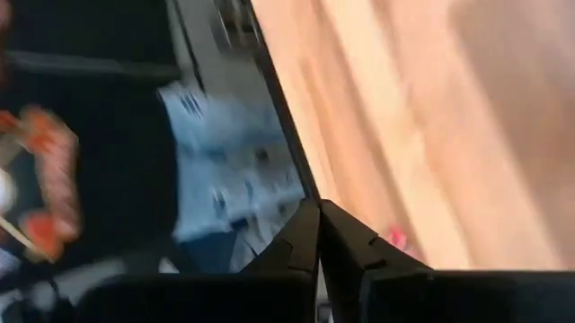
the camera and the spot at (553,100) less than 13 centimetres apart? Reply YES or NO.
NO
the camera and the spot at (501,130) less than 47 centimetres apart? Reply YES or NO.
YES
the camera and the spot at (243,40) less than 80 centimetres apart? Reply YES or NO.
YES
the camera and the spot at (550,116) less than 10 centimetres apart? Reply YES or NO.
NO
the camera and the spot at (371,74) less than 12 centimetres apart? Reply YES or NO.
NO
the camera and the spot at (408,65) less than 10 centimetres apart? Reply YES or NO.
NO
